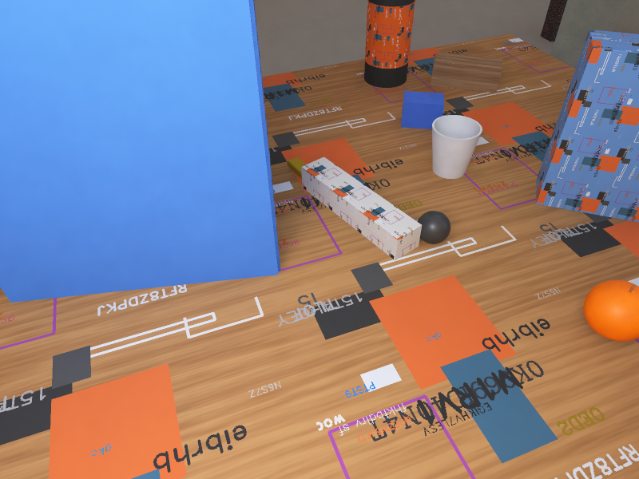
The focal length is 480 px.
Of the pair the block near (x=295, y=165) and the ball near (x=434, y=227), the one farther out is the block.
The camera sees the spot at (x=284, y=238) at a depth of 655 mm.
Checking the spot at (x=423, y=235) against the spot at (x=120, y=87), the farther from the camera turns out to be the spot at (x=423, y=235).
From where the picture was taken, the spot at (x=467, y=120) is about 735 mm away.
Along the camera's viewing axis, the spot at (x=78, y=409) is 477 mm out.
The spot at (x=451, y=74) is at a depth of 957 mm.
